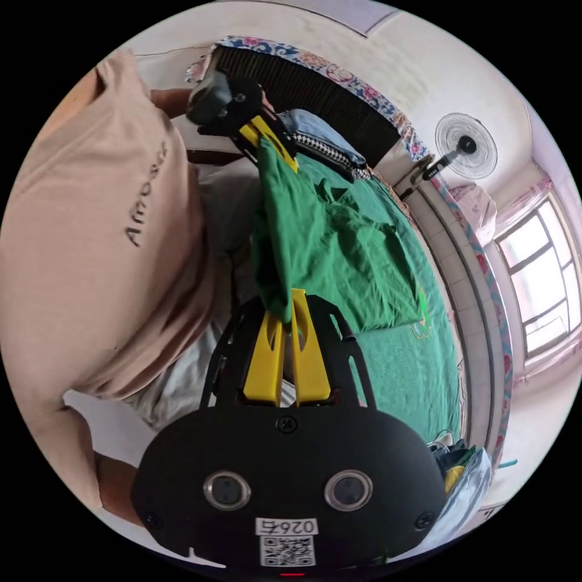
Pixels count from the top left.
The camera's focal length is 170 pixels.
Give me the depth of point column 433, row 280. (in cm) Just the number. 91.0
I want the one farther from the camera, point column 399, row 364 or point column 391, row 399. point column 399, row 364
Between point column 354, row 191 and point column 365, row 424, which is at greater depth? point column 354, row 191
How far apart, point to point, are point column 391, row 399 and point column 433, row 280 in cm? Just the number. 87.1
